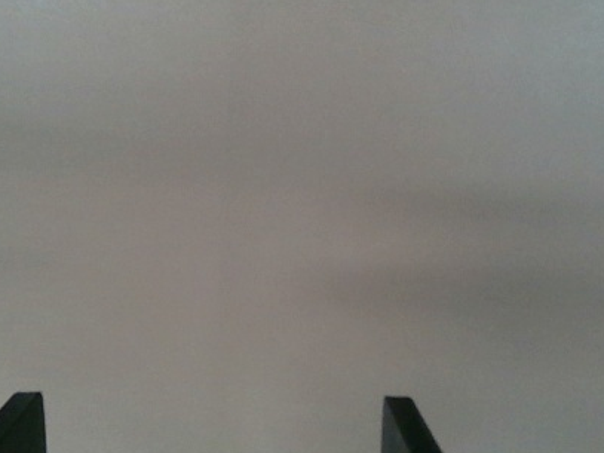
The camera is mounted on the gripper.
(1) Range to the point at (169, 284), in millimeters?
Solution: 592
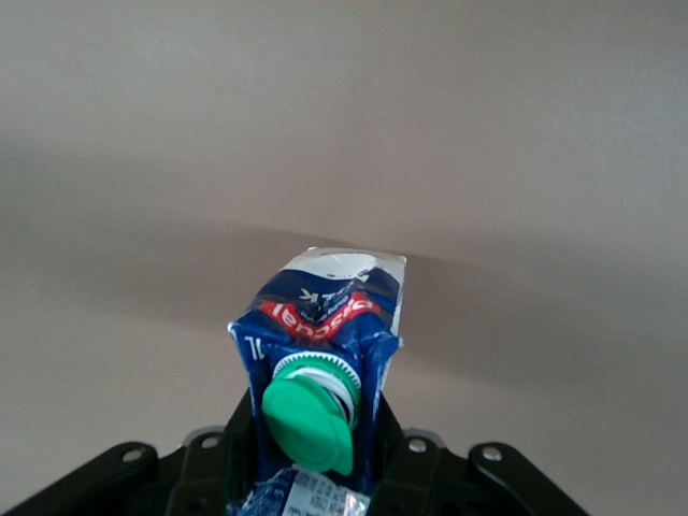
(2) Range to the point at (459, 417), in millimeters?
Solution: 411
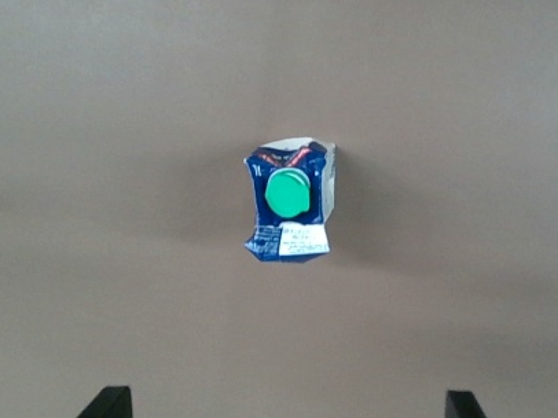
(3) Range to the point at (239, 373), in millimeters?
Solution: 624
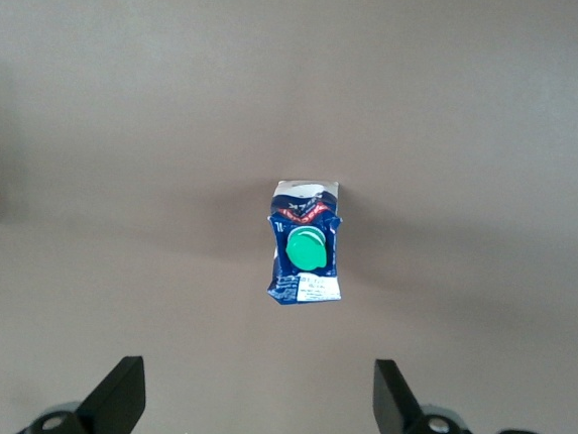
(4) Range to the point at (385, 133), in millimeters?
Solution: 479
